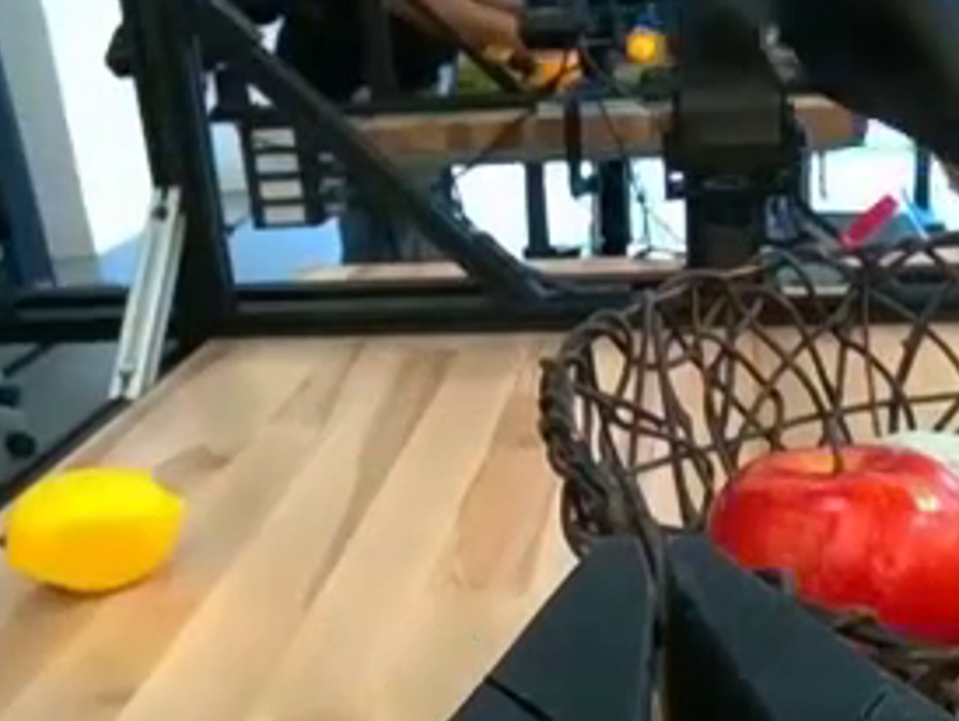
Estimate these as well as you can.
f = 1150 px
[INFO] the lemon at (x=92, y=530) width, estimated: 7 cm
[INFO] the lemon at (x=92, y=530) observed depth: 46 cm
